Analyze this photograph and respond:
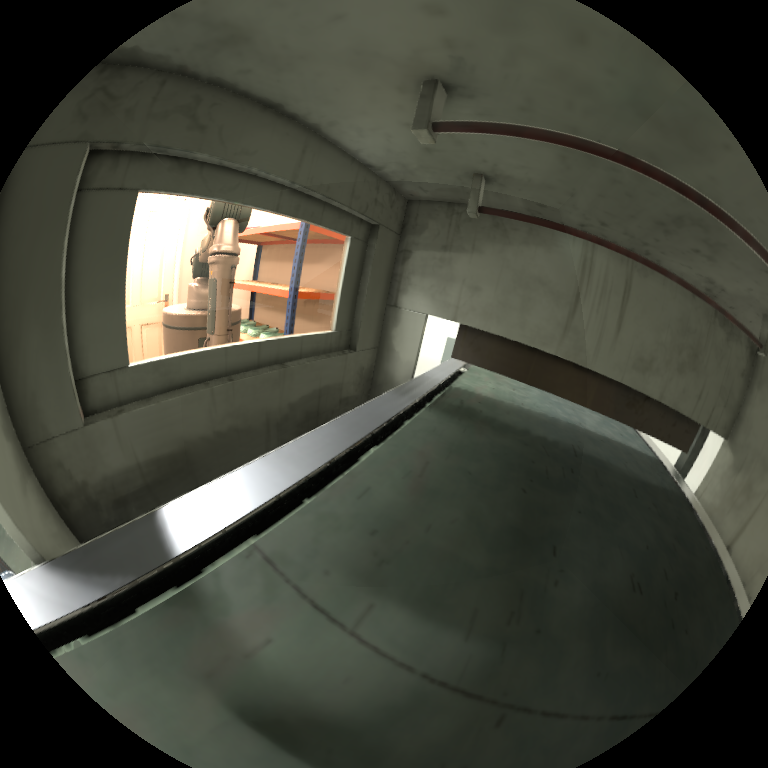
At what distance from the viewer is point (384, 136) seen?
22.7cm

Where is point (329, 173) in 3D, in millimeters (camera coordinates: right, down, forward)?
(-78, -302, 279)

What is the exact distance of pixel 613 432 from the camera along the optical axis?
19.70 inches

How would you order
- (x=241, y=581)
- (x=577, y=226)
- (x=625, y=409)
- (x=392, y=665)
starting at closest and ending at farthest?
(x=392, y=665)
(x=241, y=581)
(x=577, y=226)
(x=625, y=409)

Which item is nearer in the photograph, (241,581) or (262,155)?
(241,581)

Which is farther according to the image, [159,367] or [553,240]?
[553,240]

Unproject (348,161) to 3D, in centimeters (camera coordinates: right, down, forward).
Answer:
(-5.5, -34.4, 29.3)

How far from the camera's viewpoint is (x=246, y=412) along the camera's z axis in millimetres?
324

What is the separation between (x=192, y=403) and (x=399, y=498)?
0.833 ft

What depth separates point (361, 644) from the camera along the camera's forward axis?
0.324ft

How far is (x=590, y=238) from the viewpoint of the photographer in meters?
0.23

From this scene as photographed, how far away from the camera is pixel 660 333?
0.906ft

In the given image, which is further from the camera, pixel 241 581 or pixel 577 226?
pixel 577 226

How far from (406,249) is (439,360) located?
94.6cm

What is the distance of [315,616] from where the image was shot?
0.11m

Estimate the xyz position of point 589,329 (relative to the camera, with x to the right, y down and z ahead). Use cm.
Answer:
(37.3, -9.9, 35.9)

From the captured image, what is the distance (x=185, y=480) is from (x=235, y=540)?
167mm

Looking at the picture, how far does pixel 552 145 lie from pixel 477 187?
147mm

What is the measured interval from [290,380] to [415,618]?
350 millimetres

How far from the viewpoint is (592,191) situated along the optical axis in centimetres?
19.0

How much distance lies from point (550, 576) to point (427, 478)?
168 mm

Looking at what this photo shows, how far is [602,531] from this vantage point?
0.19m

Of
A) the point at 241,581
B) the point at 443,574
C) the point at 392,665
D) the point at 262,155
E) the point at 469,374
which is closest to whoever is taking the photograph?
the point at 392,665
